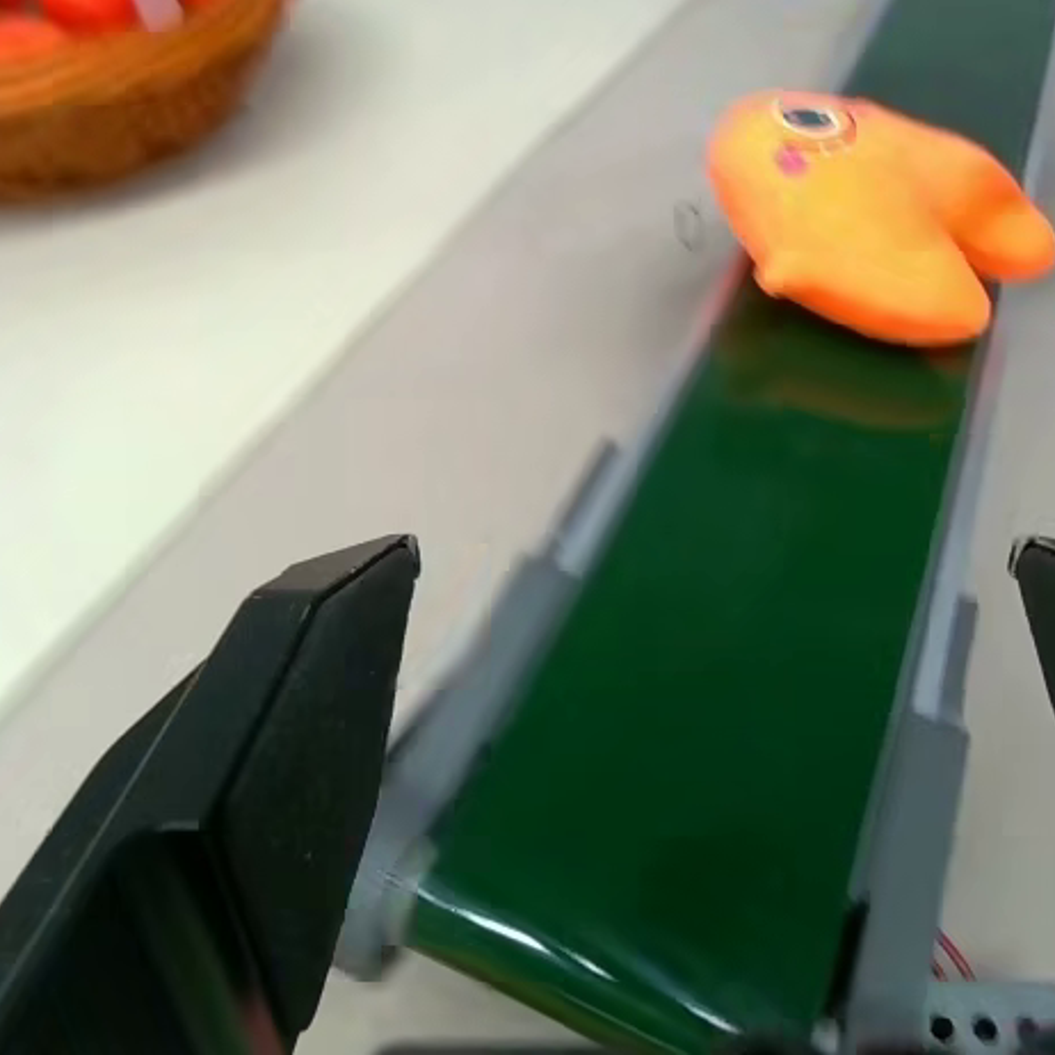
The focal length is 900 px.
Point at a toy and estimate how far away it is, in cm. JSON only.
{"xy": [880, 213], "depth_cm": 25.6}
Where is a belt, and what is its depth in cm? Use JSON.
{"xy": [754, 647], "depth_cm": 19.2}
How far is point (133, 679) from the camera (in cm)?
25.5
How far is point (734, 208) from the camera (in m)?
0.269
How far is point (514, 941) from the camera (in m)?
0.156
